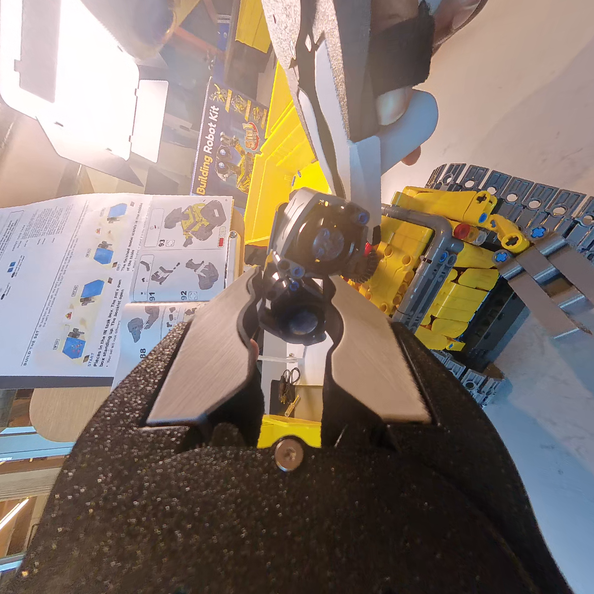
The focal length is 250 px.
- quick check: the booklet at x=96, y=282 or pixel x=319, y=328 closer to cam? Tell me briefly.
- That would be pixel x=319, y=328.
- Tell me the distance between pixel x=555, y=38 and pixel x=388, y=431. (in mm) Tell me briefly.
- About 322 mm.
- How far off is pixel x=113, y=199 from whoever took this picture (mm)? Tell me briefly.
- I'd estimate 398 mm.
- How much is the distance from the booklet at x=96, y=282 to pixel x=113, y=199 (mm)? Tell me briefly.
- Looks like 145 mm.
- What's the depth to pixel x=470, y=288 (mm)? Tell me briefly.
- It's 152 mm away.
- Pixel x=555, y=38 — depth (mm)? Tell me briefly.
- Looks like 194 mm.
